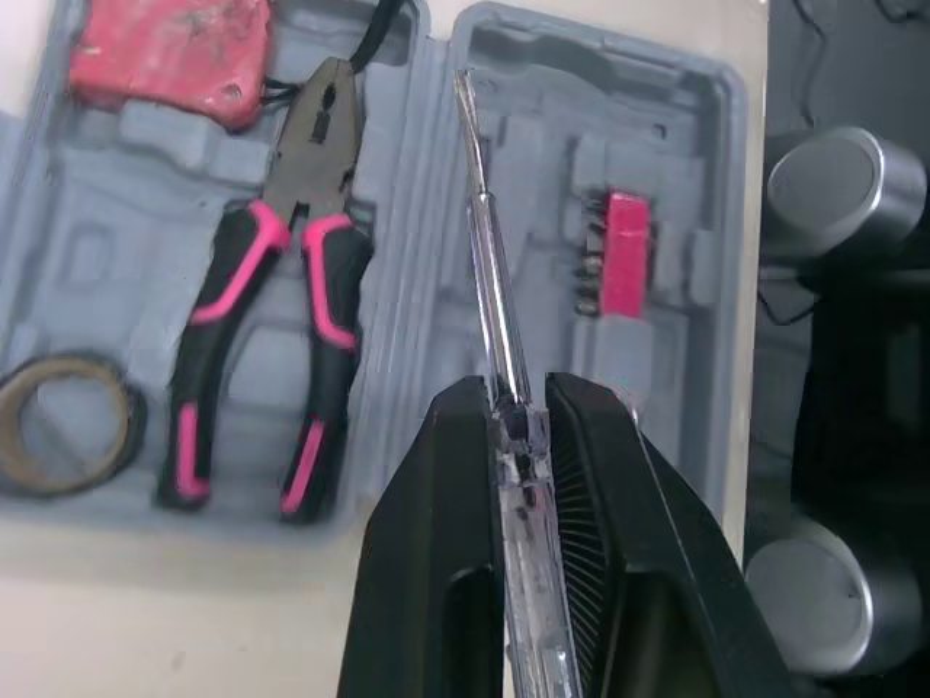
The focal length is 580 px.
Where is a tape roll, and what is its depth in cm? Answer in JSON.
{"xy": [26, 473], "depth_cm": 16.5}
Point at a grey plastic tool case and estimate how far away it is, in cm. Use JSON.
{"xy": [114, 197], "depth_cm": 18.4}
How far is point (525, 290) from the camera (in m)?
0.203
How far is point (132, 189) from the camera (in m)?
0.185
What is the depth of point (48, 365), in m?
0.170
